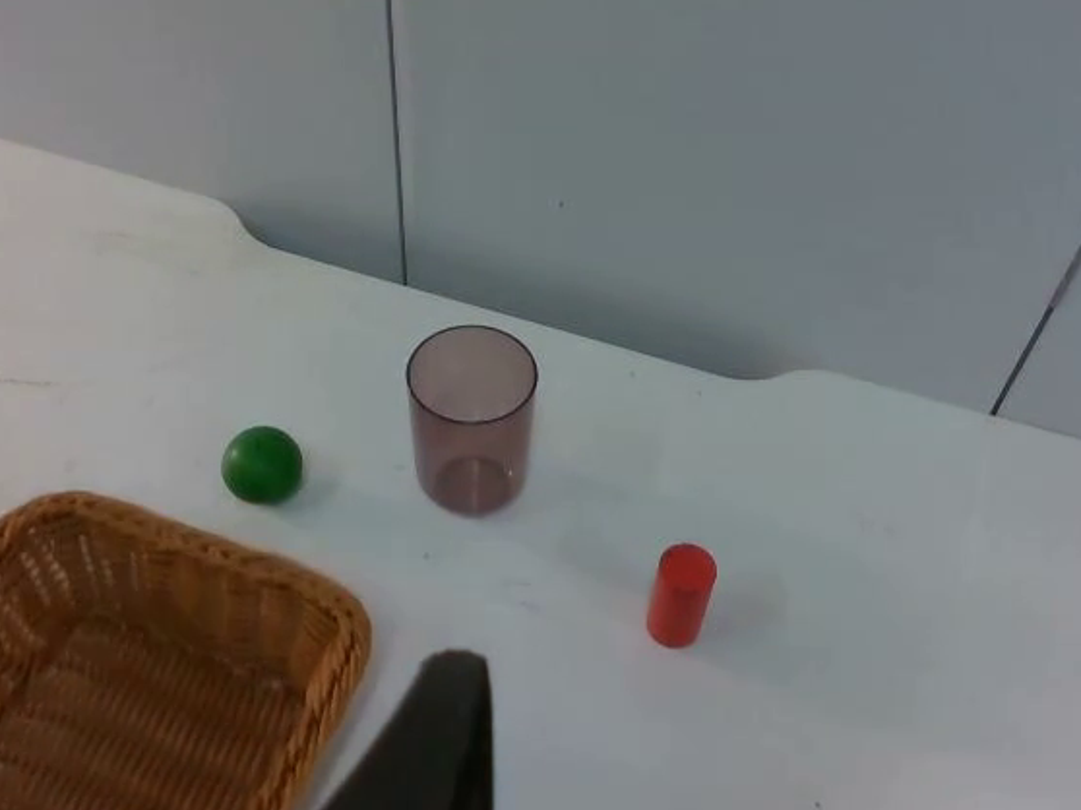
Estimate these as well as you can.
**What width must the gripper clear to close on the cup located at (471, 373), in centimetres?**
6.3 centimetres

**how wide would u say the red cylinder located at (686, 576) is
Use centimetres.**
2.7 centimetres

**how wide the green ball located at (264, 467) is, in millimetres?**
44 millimetres

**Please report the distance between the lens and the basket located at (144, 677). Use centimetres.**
59.8 centimetres

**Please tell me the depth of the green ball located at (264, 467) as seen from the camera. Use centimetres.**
65.4 centimetres

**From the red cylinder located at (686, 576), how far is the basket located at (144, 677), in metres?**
0.277 metres

